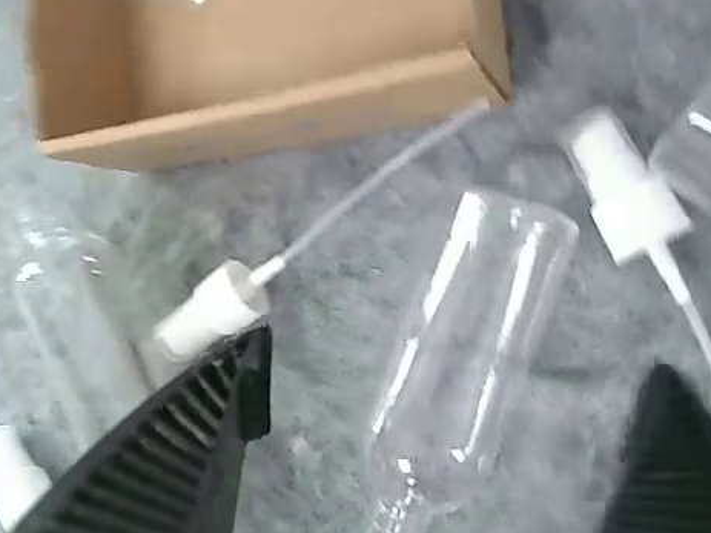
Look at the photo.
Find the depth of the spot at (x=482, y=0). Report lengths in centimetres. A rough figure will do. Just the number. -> 21
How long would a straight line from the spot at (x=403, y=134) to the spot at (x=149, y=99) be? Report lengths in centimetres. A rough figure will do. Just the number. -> 11
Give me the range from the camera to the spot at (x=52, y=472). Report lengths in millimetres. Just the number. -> 300
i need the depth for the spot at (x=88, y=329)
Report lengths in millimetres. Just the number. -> 297
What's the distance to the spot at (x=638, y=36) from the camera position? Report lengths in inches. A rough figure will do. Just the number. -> 9
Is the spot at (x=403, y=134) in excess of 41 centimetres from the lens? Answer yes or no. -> no
